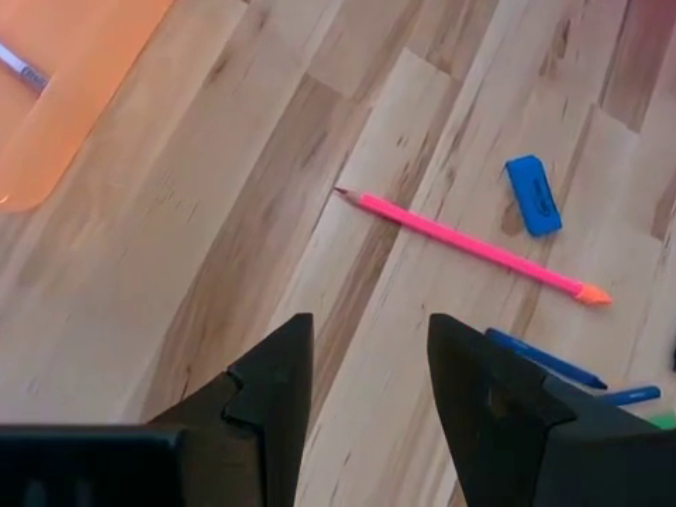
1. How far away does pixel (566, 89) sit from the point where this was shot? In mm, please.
Close to 309 millimeters.
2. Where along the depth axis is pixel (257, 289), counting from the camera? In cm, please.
Its depth is about 24 centimeters.
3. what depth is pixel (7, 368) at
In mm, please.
About 204 millimeters from the camera.
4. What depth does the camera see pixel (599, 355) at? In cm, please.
29 centimeters or so.
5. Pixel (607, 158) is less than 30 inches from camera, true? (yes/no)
Yes
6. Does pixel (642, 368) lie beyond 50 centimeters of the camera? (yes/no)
No
